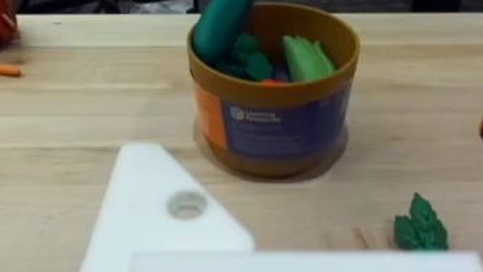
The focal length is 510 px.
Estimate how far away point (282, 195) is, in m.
0.395
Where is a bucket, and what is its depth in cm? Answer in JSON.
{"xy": [271, 124], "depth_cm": 37.9}
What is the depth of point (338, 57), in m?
0.439
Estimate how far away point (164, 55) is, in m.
0.578
